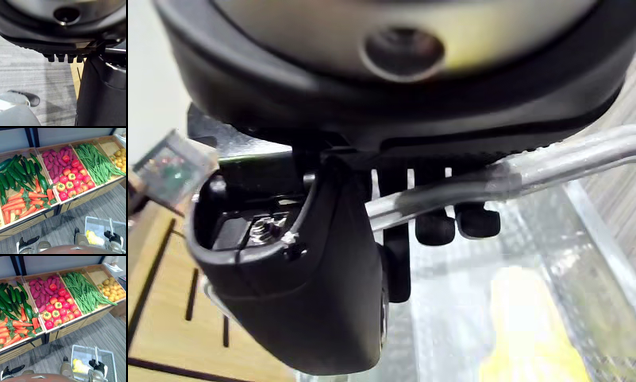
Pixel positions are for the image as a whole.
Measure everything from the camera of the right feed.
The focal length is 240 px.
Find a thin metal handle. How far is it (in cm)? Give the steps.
Pixel: (525, 179)
Edge pixels: (499, 161), (509, 198)
Apparent span = √((509 - 499)² + (198 - 161)²) = 38 px
True span ≈ 1.6 cm
Depth = focal length · true span / apparent span = 240 · 1.6 / 38 = 10.1 cm
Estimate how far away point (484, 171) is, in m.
0.102
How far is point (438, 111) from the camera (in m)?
0.049
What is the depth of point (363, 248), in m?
0.072
